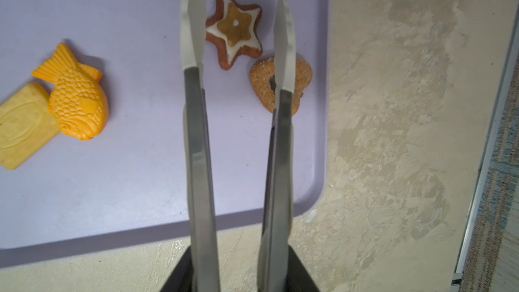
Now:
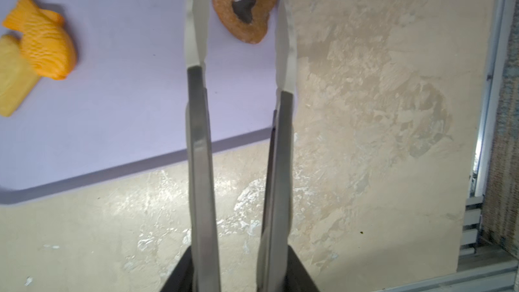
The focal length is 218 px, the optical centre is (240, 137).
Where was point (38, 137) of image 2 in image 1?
[43, 192]
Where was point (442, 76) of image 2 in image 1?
[446, 171]
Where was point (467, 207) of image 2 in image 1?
[451, 285]
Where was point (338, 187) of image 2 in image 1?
[347, 263]
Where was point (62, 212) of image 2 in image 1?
[52, 275]
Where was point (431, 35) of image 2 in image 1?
[442, 135]
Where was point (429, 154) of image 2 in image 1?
[427, 236]
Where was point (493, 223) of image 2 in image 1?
out of view
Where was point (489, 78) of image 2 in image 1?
[479, 171]
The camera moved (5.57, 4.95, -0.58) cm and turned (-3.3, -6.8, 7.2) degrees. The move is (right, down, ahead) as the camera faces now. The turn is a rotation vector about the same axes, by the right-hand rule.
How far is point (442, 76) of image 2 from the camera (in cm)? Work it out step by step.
Same point in image 1: (446, 171)
Lens distortion: small
Without the rotation = (446, 171) rotated by (3.3, 6.8, -7.2) degrees = (503, 131)
Disparity in x = 503 - 442 = 61 px
Pixels from centre = 503 - 240 = 263 px
Depth = (focal length * move right - pixels from centre * move ahead) / disparity = (218 * 5.57 - 263 * (-0.58)) / 61 = (1214.26 - (-152.54)) / 61 = 1366.8 / 61 = 22.4 cm
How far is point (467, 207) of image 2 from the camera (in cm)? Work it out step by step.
Same point in image 1: (451, 285)
Lens distortion: small, but non-square pixels can throw off triangulation
Depth ≈ 29.6 cm
